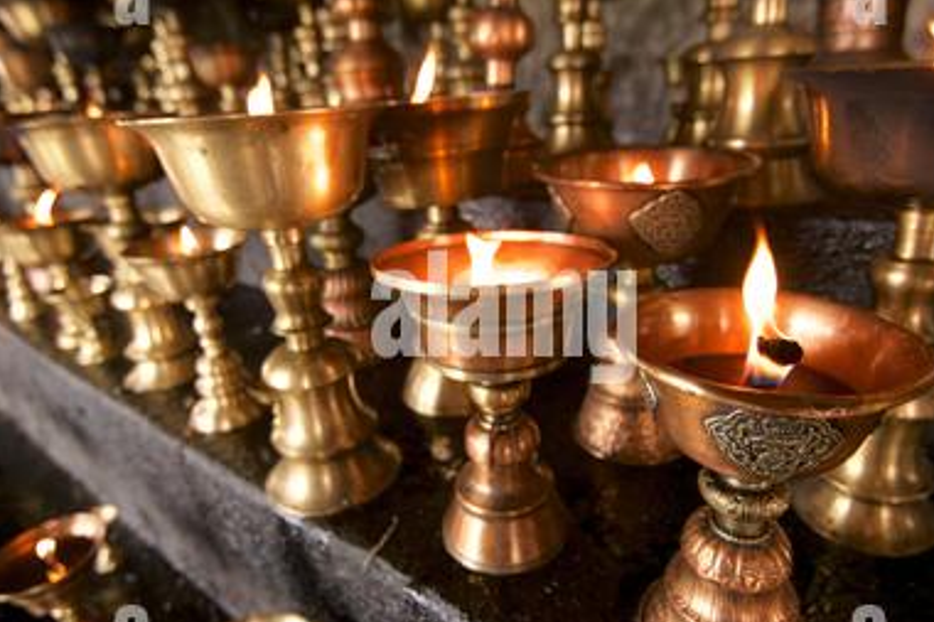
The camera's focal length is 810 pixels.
Work out how long the brass butter lamp located at column 278, row 207 is. I need it in mm. Number only.

161

How much distance lies between the lamp base located at column 728, row 598 and the brass butter lamp located at column 278, row 207, point to point? I need it in mm. Number only.

203

